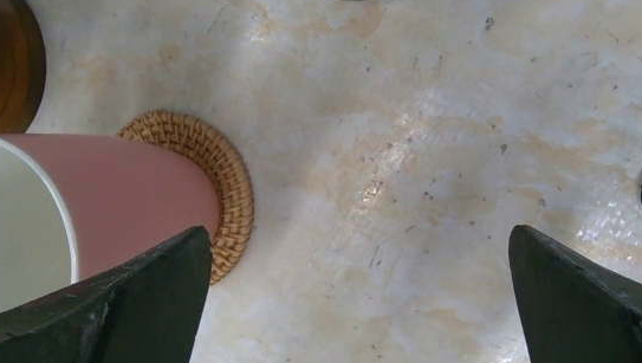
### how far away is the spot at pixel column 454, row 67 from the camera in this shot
0.228 meters.

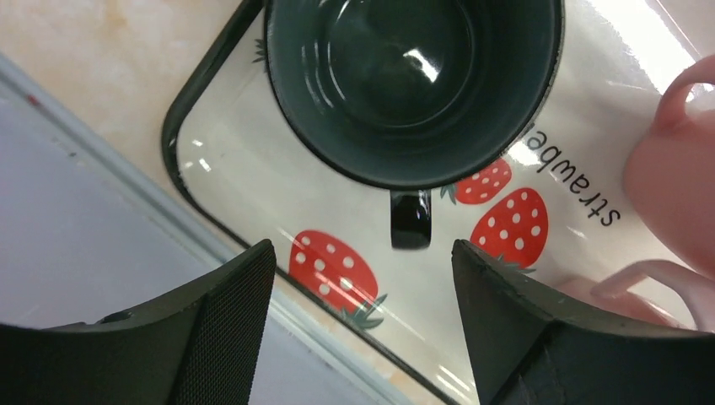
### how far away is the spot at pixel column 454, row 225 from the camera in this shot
0.223 meters.

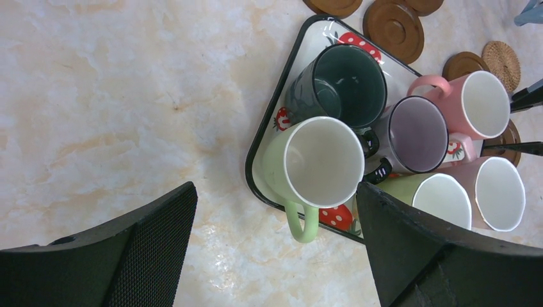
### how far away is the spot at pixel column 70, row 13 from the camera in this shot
0.282 meters.

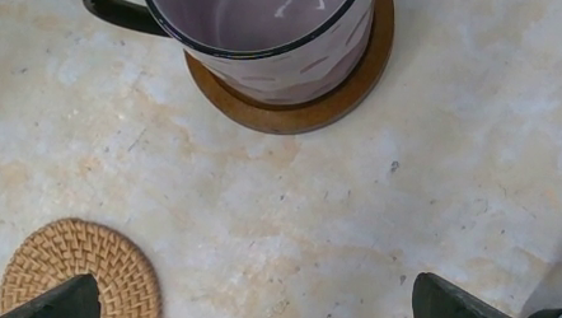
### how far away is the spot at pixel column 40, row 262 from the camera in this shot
0.302 meters.

